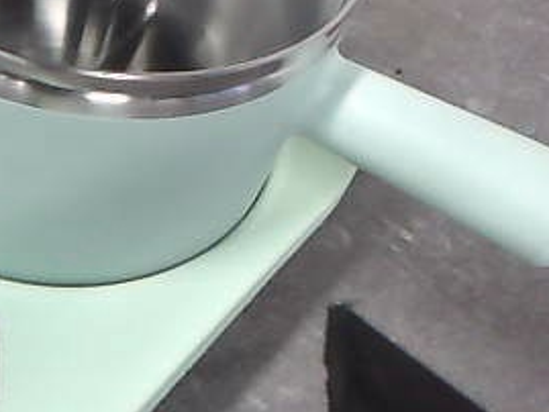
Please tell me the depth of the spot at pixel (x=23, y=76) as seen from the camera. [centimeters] About 20.2 centimeters
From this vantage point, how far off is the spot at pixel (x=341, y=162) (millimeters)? About 334 millimeters
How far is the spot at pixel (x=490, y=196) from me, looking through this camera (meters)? About 0.263 meters
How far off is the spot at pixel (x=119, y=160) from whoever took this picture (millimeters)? About 226 millimeters
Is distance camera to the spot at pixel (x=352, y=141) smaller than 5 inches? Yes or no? No
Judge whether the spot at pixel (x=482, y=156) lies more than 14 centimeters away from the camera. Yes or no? Yes
